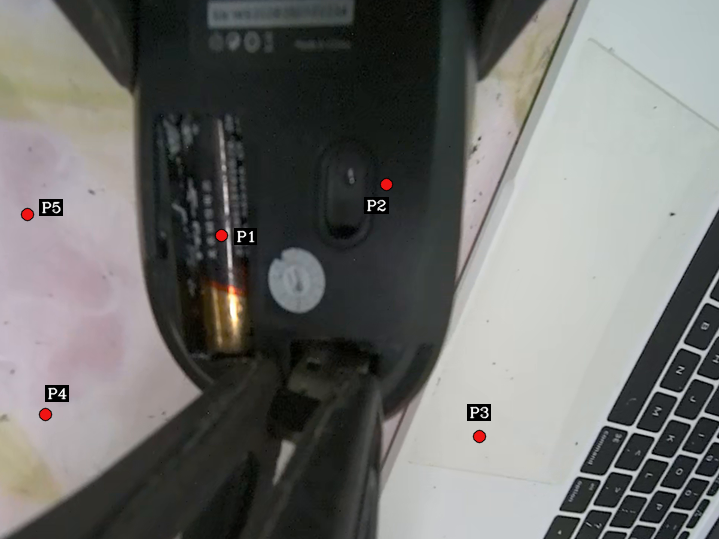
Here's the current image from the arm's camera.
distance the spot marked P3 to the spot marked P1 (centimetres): 14
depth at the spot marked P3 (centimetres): 19
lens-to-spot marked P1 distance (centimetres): 9
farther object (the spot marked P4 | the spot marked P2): spot marked P4
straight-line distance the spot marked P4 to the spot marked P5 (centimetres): 5
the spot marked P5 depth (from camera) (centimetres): 12
